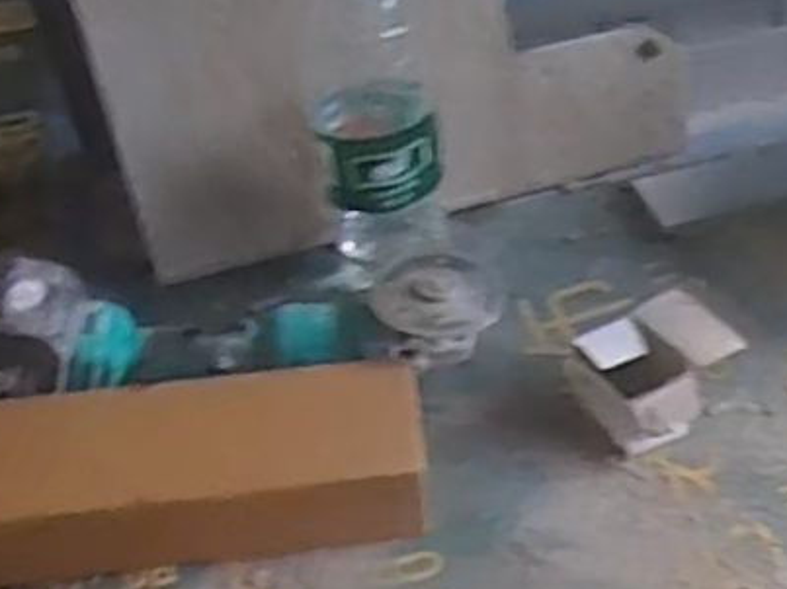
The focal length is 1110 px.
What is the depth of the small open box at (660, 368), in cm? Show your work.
Opposite edges: (594, 421), (718, 314)
Actual size: about 11.9 cm
Apparent size = sqrt((718 - 594)^2 + (421 - 314)^2) = 164 px
Depth = focal length * actual size / apparent size = 1110 * 11.9 / 164 = 80.5 cm
